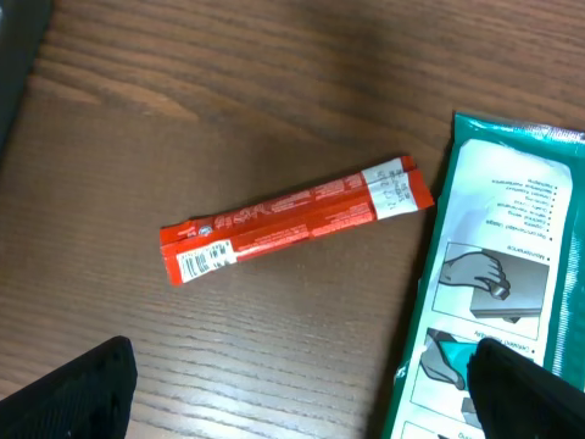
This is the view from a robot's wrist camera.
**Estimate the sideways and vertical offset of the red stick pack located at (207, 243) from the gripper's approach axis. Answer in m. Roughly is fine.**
Aligning the claw with the red stick pack located at (207, 243) in the gripper frame takes 0.05 m to the left and 0.04 m down.

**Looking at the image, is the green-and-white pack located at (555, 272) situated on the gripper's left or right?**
Right, that's it.

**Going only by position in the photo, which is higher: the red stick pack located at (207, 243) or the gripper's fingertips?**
In the photo, the red stick pack located at (207, 243) appears higher than the gripper's fingertips.

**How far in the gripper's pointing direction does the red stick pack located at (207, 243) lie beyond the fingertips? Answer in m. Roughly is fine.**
I'd say 0.13 m.

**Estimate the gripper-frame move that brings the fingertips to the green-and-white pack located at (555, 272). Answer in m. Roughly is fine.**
The gripper should go 0.13 m to the right, 0.04 m down and 0.10 m forward.

